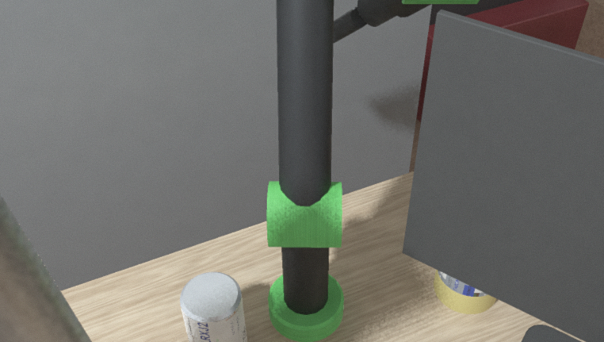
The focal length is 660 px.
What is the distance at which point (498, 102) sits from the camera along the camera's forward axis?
60.9cm

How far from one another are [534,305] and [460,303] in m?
0.160

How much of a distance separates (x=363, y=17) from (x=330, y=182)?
22.5cm

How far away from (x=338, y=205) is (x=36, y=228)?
662 mm

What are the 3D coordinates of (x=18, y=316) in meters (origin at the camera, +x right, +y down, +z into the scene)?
(-0.170, 0.087, 0.398)

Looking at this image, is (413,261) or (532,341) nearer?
(532,341)

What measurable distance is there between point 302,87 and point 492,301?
16.86 inches

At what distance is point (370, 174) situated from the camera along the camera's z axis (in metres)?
1.457

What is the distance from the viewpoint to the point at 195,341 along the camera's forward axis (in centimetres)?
81.4

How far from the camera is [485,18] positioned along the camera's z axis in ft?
7.428

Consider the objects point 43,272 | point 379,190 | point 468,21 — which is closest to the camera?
point 43,272

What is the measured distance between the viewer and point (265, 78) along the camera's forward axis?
116.3 cm

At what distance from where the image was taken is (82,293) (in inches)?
36.83

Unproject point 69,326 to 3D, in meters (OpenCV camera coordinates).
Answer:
(-0.156, 0.104, 0.443)

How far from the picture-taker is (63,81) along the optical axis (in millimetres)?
1001

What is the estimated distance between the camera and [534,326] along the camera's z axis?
2.879 feet

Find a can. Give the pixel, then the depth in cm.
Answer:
(214, 314), 77.7 cm

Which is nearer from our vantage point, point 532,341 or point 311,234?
point 311,234
